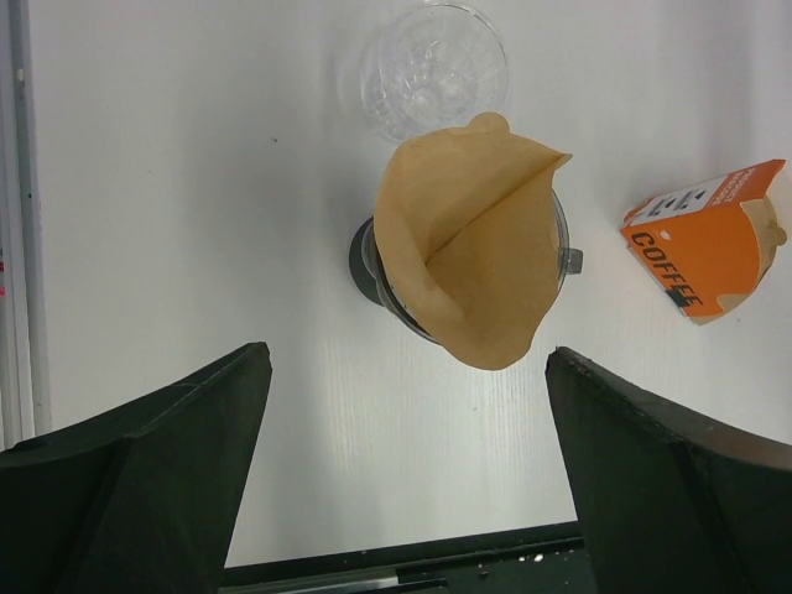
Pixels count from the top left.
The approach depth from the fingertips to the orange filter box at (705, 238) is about 226 mm.
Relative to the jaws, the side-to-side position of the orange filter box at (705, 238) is 258 mm to the right.
